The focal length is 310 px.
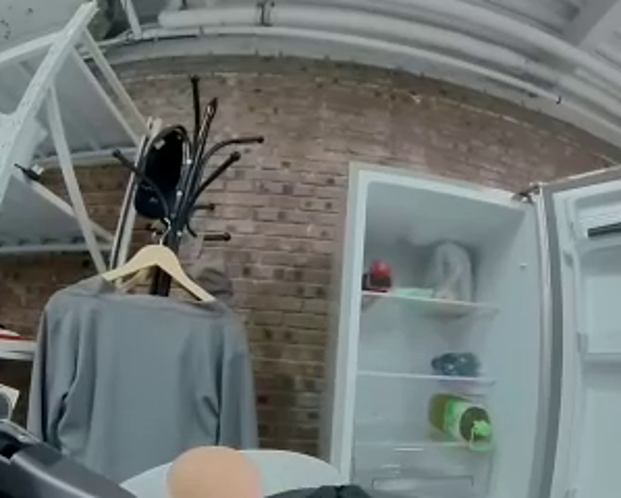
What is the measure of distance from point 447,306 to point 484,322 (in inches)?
4.69

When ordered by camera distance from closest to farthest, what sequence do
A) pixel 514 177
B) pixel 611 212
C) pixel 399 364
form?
pixel 611 212
pixel 399 364
pixel 514 177

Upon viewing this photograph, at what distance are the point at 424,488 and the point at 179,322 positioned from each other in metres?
0.697

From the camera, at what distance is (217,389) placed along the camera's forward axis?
0.627 metres

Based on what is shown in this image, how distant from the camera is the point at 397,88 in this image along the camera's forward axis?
5.075ft

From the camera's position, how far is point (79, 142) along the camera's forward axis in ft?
4.101

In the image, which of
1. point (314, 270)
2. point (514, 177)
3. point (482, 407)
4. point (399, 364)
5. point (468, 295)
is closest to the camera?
point (482, 407)

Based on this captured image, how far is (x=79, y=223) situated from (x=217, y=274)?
55.1cm

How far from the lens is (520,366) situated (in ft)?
2.013

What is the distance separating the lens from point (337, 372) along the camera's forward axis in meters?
0.562

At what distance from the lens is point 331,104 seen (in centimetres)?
149.3

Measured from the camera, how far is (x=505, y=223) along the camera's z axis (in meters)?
0.757

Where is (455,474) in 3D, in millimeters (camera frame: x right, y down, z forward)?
(356, 531, 579)

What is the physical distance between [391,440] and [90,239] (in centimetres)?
119.4

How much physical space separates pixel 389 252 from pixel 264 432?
77.3cm

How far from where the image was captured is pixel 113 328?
60.4 centimetres

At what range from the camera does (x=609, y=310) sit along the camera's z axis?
451mm

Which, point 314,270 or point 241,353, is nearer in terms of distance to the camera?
point 241,353

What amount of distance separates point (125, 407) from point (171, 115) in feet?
4.374

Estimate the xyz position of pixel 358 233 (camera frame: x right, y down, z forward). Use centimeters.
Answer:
(9.8, -3.4, 66.2)

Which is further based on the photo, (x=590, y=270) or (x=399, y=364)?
(x=399, y=364)

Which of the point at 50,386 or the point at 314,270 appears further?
the point at 314,270

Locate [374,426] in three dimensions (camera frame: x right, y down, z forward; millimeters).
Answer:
(207, 568, 890)
